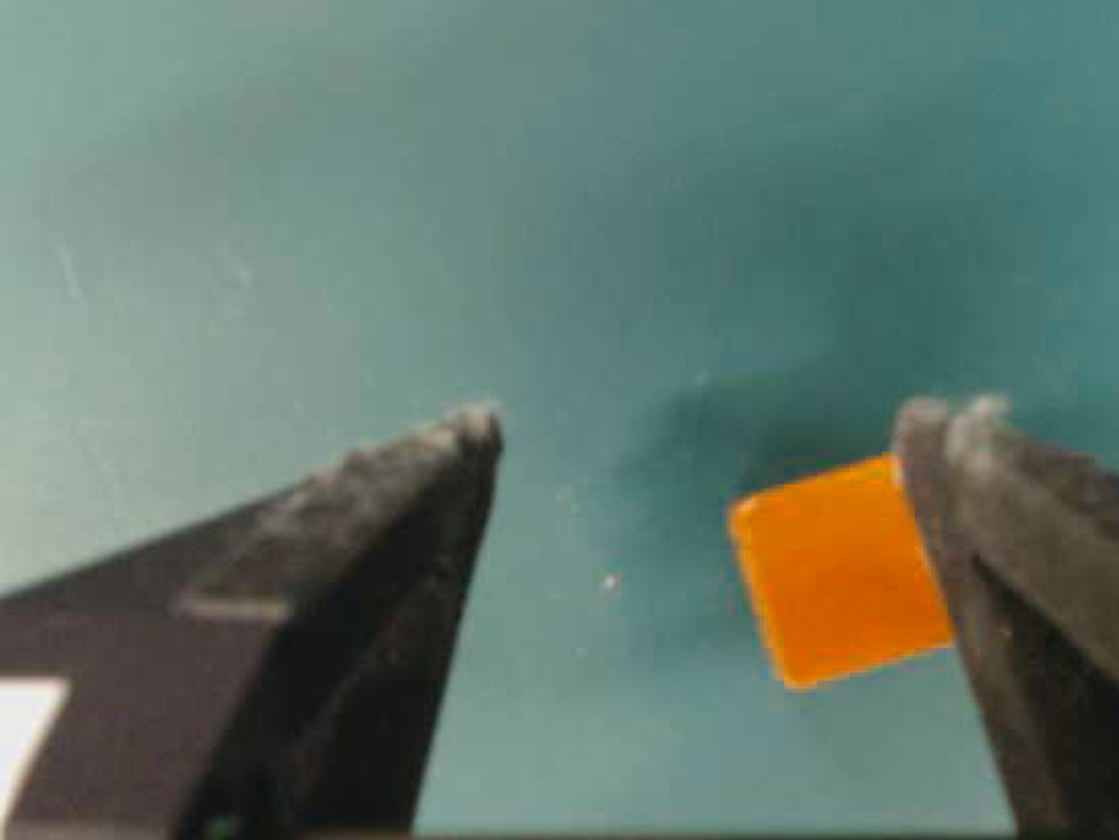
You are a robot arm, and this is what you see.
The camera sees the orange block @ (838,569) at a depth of 6.1 inches.
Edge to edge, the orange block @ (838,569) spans 0.8 inches.
